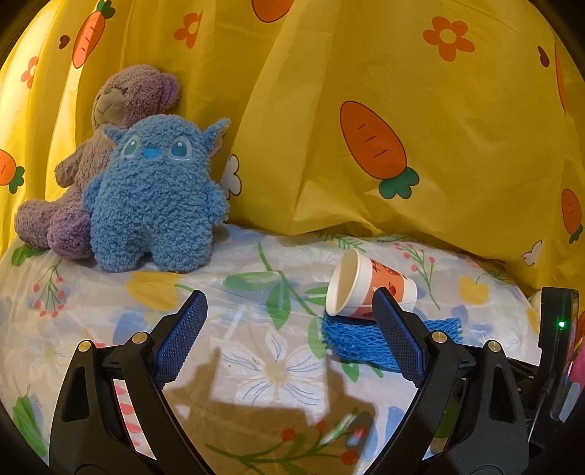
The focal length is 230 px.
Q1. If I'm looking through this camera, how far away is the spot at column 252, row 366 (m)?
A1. 0.166 m.

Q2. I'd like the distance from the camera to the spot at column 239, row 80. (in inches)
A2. 9.9 in.

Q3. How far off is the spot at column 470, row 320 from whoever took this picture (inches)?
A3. Around 8.6 in.

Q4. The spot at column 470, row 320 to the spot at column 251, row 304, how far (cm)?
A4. Around 30.0 cm.

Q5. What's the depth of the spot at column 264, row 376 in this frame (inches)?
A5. Looks like 6.3 in.

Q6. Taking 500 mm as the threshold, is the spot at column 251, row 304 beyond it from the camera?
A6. no

